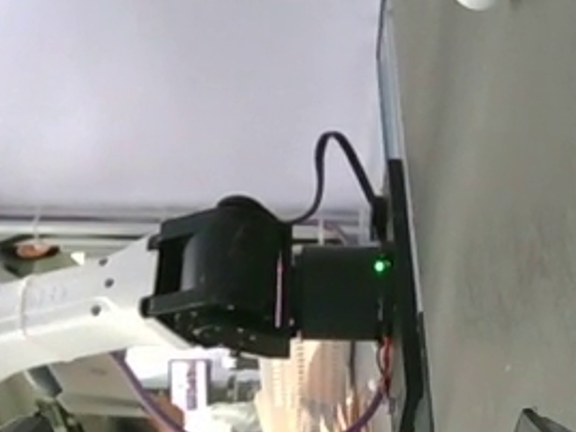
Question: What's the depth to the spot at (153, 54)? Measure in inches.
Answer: About 31.1 in

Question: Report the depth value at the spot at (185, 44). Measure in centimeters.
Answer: About 78.1 cm

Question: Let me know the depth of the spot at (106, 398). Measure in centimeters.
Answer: About 106.1 cm

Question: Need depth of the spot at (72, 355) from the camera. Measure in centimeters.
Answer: About 57.6 cm

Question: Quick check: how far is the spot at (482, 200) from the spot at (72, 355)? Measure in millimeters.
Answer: About 352 mm

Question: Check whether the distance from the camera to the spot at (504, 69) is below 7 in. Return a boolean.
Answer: False

